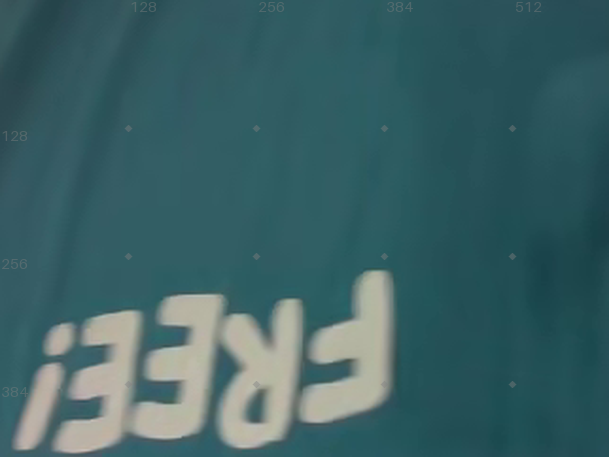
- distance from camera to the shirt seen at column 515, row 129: 355 millimeters
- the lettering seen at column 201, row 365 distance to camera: 408 millimeters
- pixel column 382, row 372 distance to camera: 355 millimeters
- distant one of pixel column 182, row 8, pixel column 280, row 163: pixel column 182, row 8
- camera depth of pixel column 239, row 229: 420 millimeters
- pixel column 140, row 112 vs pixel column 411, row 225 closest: pixel column 411, row 225
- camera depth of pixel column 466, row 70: 377 millimeters
